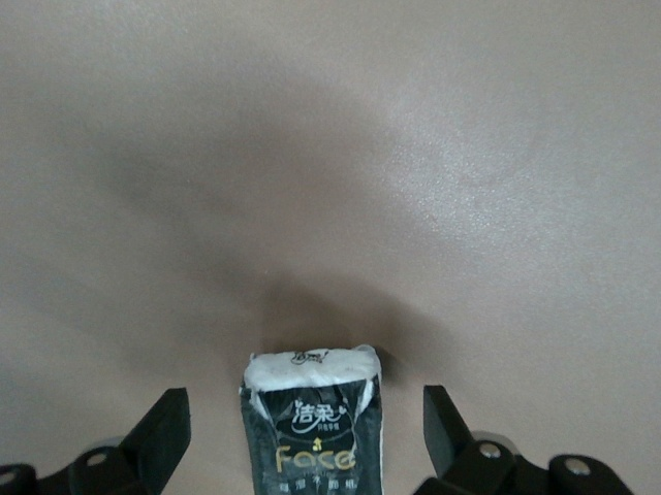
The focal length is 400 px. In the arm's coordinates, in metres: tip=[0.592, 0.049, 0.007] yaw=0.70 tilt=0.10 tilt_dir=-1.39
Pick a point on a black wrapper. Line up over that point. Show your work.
Black wrapper: at (312, 425)
Where the gripper would land: (306, 394)
Gap right in the image ≈ 0.005 m
Gap up in the image ≈ 0.003 m
Image right, in the arm's axes = (cos(yaw), sin(yaw)) = (cos(0.70), sin(0.70)) = (0.765, 0.644)
Image up, in the arm's axes = (-sin(yaw), cos(yaw)) = (-0.644, 0.765)
Move = gap right × image right + gap up × image up = 0.005 × (0.765, 0.644) + 0.003 × (-0.644, 0.765) = (0.002, 0.006) m
New position = tip + move = (0.592, 0.049) + (0.002, 0.006) = (0.594, 0.055) m
Distance to move = √(0.002² + 0.006²) = 0.006 m
Lined up before the move (within 0.02 m)? 0.006 < 0.02, so yes
